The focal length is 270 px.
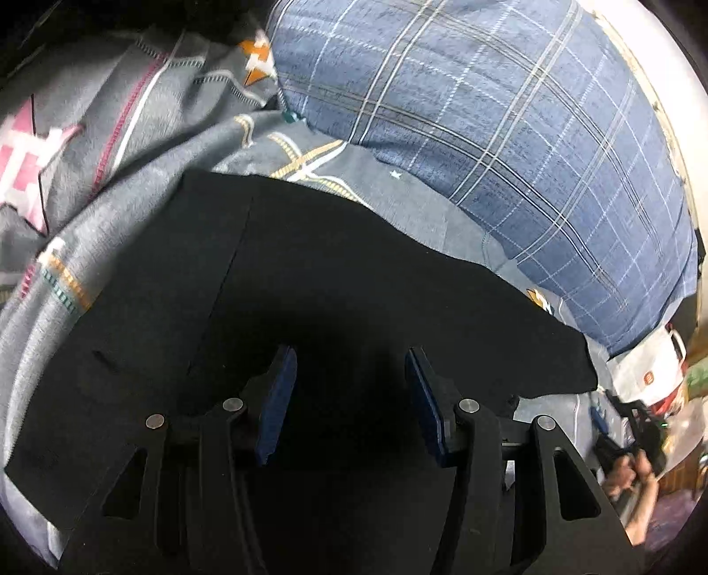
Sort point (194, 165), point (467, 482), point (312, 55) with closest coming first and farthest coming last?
1. point (467, 482)
2. point (194, 165)
3. point (312, 55)

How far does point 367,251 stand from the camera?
0.16m

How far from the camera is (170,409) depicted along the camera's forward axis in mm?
87

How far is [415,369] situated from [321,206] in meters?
0.12

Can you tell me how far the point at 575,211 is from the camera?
29.9 cm

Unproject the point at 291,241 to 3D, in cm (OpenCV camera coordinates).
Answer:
(-3.4, -2.5, 14.8)

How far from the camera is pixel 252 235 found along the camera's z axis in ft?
0.47

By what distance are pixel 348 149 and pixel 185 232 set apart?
0.743 feet

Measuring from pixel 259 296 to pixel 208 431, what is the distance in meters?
0.08

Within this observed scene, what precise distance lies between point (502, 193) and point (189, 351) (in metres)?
0.38

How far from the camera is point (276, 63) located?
23.7cm

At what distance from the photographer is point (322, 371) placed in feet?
0.39

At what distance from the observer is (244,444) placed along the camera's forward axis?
0.06 metres

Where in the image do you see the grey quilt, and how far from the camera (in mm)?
(133,185), 122 mm

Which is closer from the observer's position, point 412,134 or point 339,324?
point 339,324

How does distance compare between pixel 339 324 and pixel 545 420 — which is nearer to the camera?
pixel 545 420

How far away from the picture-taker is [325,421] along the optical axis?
0.11 meters

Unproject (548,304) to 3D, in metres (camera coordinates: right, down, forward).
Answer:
(0.317, 0.027, 0.353)
